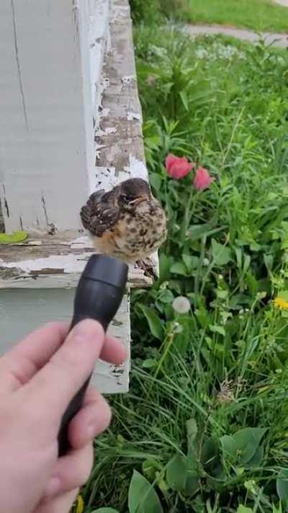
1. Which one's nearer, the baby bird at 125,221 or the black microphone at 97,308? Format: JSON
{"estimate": "black microphone"}
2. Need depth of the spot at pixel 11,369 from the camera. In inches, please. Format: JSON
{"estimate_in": 26.7}
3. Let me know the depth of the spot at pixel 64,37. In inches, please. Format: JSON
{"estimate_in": 34.7}
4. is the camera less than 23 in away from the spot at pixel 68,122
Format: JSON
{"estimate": false}
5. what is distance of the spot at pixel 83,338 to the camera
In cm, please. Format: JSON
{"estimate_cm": 63.6}
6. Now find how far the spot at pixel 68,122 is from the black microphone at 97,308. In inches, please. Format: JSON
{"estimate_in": 12.9}
